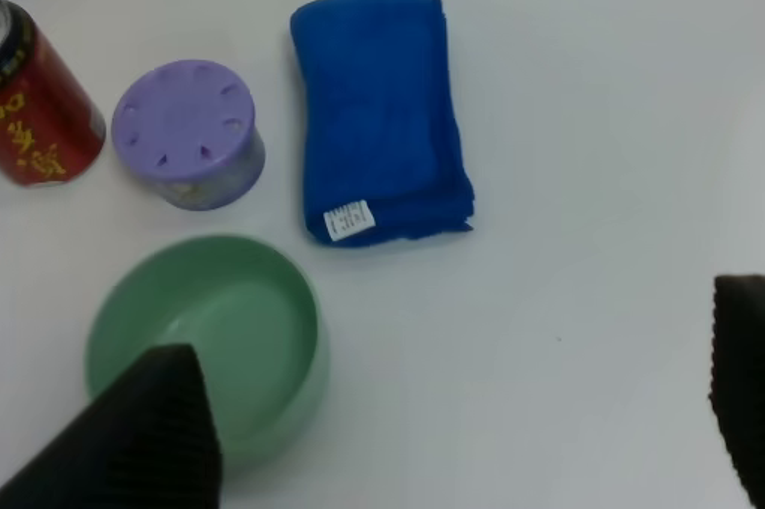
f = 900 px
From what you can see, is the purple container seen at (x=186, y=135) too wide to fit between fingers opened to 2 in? Yes.
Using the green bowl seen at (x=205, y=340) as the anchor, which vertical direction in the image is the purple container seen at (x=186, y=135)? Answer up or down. up
